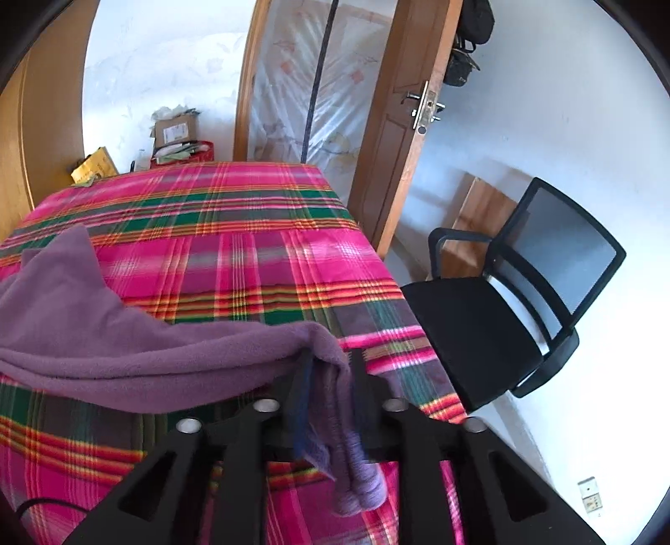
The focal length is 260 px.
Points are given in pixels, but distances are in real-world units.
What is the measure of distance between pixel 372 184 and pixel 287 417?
1352 millimetres

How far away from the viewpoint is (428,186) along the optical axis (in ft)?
4.250

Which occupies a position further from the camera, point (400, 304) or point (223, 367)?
point (400, 304)

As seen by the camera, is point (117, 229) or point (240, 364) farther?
point (117, 229)

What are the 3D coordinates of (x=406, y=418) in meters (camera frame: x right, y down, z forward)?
(0.022, 0.040, 0.070)

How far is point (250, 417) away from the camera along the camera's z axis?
0.070 metres

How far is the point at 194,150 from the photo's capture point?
94.7 centimetres

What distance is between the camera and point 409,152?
72.1 cm

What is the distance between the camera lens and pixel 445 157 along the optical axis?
1.118m

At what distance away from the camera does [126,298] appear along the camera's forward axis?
0.628ft

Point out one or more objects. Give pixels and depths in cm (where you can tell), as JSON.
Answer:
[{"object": "garment", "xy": [126, 348], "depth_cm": 14.4}, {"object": "plastic-covered doorway", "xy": [318, 84], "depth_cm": 123.5}, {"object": "red basket", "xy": [184, 146], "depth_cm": 92.3}, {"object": "wooden wardrobe", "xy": [38, 138]}, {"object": "wooden door", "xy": [402, 125]}, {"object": "black mesh office chair", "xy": [524, 302]}]

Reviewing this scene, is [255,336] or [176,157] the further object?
[176,157]

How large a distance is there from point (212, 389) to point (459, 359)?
63.4 cm

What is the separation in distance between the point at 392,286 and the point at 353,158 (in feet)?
5.541

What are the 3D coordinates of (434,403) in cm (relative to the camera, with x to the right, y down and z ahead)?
(7.9, 9.1, 18.1)

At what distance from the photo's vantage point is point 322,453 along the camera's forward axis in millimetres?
106

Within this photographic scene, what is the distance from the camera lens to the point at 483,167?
35.82 inches

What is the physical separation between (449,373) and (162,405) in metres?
0.622
